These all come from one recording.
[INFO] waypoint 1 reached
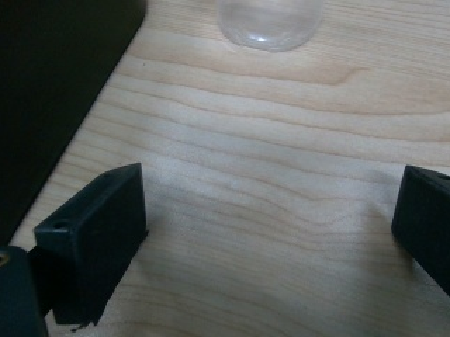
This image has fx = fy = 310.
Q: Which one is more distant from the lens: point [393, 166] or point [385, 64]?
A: point [385, 64]
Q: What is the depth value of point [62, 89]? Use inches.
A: 4.2 inches
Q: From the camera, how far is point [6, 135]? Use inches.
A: 3.6 inches
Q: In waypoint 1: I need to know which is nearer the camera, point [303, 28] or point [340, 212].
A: point [340, 212]
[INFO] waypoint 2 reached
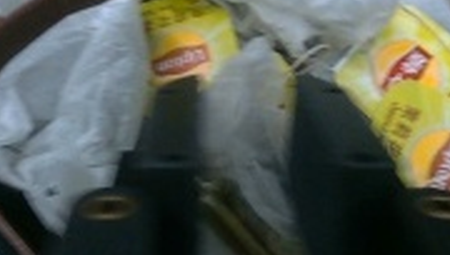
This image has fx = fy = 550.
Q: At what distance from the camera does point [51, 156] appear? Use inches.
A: 4.1 inches
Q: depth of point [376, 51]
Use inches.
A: 5.0 inches
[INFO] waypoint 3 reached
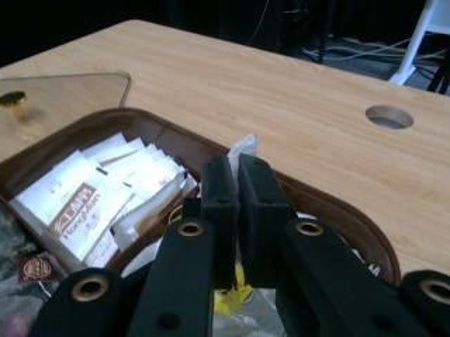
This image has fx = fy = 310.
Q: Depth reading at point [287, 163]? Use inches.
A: 12.0 inches
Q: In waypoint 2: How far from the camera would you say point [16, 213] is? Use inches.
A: 4.1 inches
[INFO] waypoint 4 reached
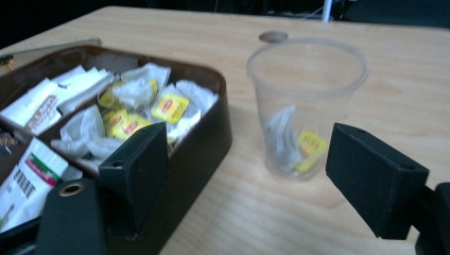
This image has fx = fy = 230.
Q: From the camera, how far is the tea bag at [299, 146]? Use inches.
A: 6.3 inches
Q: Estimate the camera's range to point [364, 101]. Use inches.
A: 9.7 inches
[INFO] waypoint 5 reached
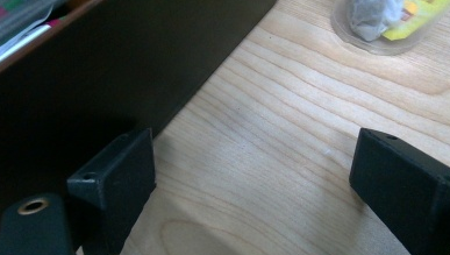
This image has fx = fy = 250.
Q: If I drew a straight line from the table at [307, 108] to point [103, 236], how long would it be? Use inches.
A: 3.7 inches
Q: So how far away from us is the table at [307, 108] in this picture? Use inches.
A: 4.6 inches
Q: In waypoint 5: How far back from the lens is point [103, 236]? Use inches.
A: 2.2 inches
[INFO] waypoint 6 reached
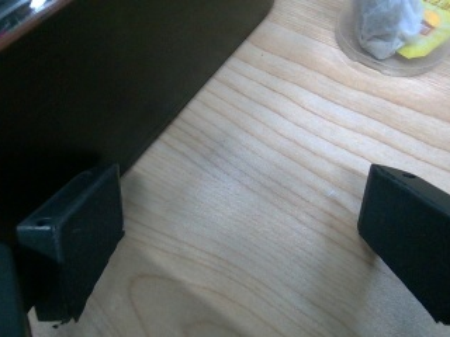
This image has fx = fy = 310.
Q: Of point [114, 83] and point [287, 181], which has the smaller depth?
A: point [114, 83]
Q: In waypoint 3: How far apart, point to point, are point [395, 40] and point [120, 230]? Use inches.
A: 85.3 inches
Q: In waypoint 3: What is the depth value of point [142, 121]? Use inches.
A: 10.5 inches
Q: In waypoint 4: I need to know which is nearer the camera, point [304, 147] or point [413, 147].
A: point [304, 147]
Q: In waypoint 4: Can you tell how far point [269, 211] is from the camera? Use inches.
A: 6.8 inches
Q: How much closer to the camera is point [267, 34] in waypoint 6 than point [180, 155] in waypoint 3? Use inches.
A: 4.5 inches
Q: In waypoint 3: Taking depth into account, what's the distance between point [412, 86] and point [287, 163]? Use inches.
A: 63.7 inches
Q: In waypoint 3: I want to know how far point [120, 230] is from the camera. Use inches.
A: 7.4 inches
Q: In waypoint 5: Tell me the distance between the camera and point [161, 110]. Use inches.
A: 4.0 inches
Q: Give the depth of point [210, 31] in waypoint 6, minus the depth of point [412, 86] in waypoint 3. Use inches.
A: -58.7 inches
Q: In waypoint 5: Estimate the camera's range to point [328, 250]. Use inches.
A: 3.5 inches
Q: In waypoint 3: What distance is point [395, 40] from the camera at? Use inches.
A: 74.2 inches
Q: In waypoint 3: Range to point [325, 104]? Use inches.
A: 15.1 inches
